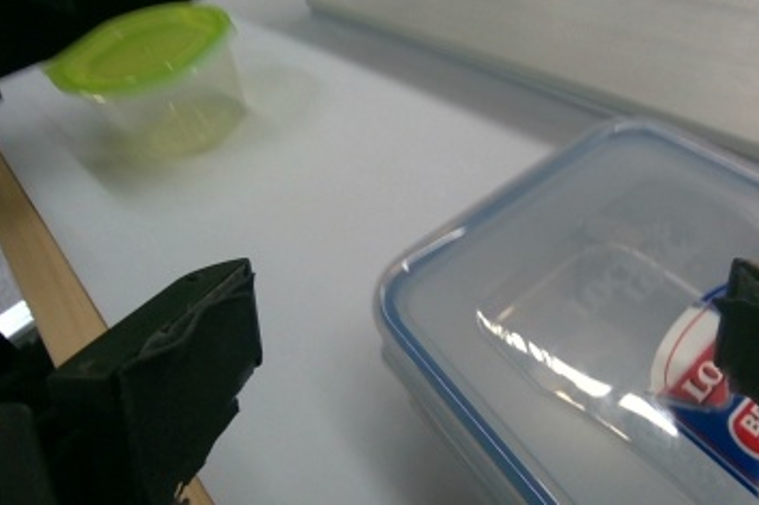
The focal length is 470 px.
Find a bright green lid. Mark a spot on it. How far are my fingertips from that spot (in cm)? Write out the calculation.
Where the fingertips would meet: pixel (481, 273), depth ≈ 11.2 cm
Bright green lid: pixel (142, 48), depth ≈ 28.7 cm
Forward = object depth − fingertip depth = 28.7 − 11.2 = 17.5 cm
Right of the fingertips ≈ -19.5 cm
Down from the fingertips ≈ -12.9 cm
Total distance = √(forward² + right² + down²) = √(17.5² + (-19.5)² + (-12.9)²) = 29.2 cm
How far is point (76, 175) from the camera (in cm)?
31.1
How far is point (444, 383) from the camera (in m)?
0.19
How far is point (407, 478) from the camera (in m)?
0.17
